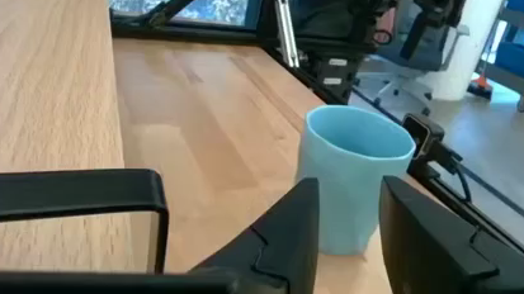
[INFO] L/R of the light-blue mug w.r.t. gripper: right
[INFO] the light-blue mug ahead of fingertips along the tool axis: 166 millimeters
